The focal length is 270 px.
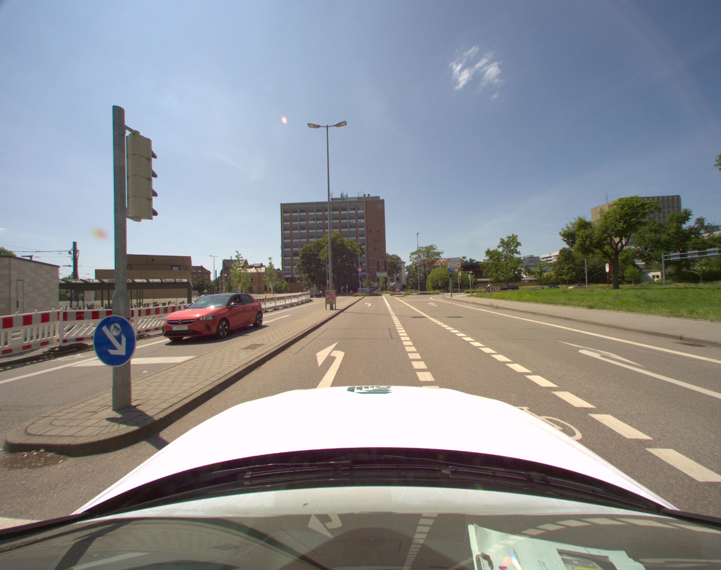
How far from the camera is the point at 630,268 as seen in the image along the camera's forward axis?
61.9m

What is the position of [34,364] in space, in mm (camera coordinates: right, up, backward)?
(-7982, -1916, -6495)

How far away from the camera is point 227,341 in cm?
814

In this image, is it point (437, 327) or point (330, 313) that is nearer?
point (437, 327)

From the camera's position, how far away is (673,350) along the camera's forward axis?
646 cm

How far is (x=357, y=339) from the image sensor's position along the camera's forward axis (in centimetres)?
806

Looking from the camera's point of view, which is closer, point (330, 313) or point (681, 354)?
point (681, 354)

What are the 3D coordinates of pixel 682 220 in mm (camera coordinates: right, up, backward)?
(78941, 15574, -67282)

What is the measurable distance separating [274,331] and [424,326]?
18.0 ft

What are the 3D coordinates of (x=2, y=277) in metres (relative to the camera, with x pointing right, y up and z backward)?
(-11.93, 0.19, -8.86)

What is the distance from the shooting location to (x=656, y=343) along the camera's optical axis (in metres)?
7.18

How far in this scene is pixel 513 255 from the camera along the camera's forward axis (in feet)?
244

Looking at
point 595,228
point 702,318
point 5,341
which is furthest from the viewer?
point 595,228

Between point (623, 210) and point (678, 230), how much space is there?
61134 millimetres

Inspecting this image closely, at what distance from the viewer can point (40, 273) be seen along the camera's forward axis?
10579 mm

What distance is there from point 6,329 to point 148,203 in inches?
255

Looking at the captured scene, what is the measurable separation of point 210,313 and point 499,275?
74794 mm

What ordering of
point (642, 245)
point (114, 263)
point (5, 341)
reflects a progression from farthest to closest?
point (642, 245) → point (114, 263) → point (5, 341)

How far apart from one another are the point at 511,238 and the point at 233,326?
3257 inches

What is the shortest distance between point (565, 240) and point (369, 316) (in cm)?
3521

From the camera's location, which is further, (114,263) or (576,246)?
(114,263)

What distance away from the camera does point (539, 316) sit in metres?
13.8

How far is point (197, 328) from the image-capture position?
809 cm
